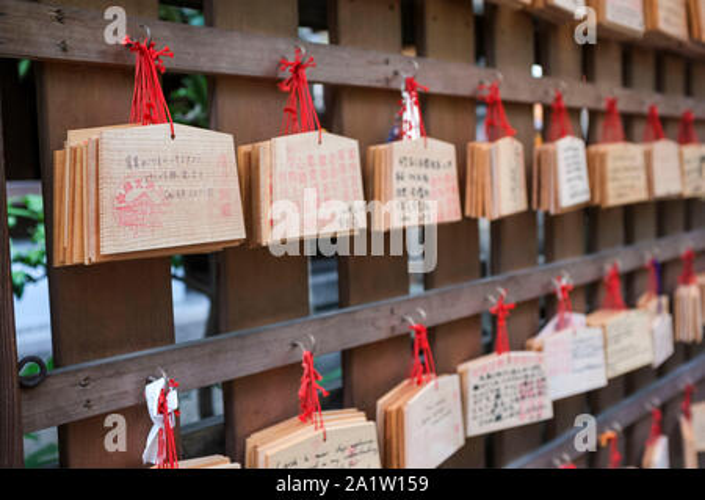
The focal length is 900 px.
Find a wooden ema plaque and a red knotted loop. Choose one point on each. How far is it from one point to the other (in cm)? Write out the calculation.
Wooden ema plaque: at (144, 193), depth ≈ 75.4 cm
Red knotted loop: at (149, 85), depth ≈ 79.9 cm
Gap across the image ≈ 9.9 cm
Depth gap = 79.9 − 75.4 = 4.5 cm
Total distance = √(gap across the image² + depth gap²) = √(9.9² + 4.5²) = 10.9 cm
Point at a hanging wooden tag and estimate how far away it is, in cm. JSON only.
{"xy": [505, 392], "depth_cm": 110.6}
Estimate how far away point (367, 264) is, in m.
1.009
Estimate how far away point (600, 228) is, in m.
1.360
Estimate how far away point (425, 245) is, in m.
1.087
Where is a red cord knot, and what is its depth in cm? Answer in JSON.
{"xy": [298, 96], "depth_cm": 92.2}
